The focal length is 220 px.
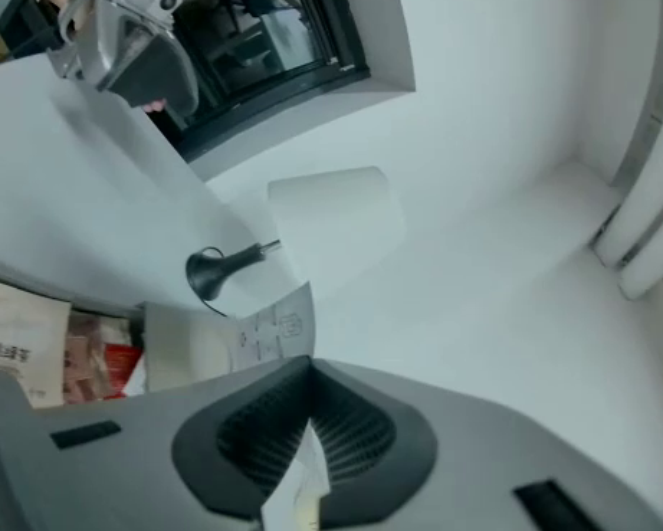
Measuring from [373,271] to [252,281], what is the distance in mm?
567

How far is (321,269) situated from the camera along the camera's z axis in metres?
0.289

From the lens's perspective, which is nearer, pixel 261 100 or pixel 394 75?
pixel 394 75

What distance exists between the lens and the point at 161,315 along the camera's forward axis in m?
0.189

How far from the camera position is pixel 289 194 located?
278 millimetres

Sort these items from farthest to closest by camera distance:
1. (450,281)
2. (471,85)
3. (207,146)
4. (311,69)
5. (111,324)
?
(450,281) > (207,146) > (311,69) > (471,85) > (111,324)

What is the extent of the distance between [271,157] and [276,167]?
0.034 m

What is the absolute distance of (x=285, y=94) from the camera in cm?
60.6

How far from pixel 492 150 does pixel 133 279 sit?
1144mm

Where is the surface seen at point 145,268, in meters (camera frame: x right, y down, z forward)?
(-0.269, 0.008, 0.252)

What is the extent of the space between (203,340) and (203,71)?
1.505 m

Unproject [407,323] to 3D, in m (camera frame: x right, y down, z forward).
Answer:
(0.303, 0.228, 0.838)

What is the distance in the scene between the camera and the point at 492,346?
30.00 inches

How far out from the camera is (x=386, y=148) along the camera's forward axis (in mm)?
592

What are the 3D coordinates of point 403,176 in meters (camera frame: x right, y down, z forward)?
(0.249, -0.299, 0.693)

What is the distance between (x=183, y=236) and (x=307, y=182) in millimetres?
268

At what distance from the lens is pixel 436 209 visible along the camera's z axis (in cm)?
88.5

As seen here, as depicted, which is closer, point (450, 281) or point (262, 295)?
point (262, 295)

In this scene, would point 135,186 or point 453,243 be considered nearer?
point 135,186

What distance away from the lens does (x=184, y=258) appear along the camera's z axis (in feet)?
1.132

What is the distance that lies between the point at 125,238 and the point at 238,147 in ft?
1.579

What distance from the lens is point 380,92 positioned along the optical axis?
516mm

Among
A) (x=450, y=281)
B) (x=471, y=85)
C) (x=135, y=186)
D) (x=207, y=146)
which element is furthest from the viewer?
(x=450, y=281)
